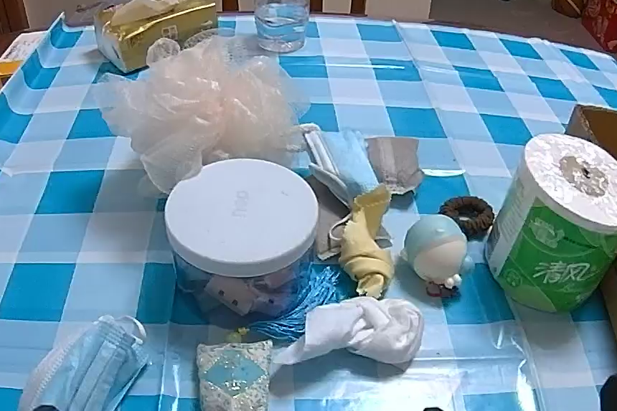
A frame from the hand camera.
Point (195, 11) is 5 centimetres above the tabletop.
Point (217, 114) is 10 centimetres above the tabletop.
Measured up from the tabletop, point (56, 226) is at 0 centimetres.
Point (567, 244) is 7 centimetres above the tabletop.
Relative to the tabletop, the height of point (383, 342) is 2 centimetres.
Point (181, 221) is 7 centimetres above the tabletop.
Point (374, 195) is 4 centimetres above the tabletop.
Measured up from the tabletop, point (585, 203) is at 10 centimetres.
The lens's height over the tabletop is 30 centimetres.
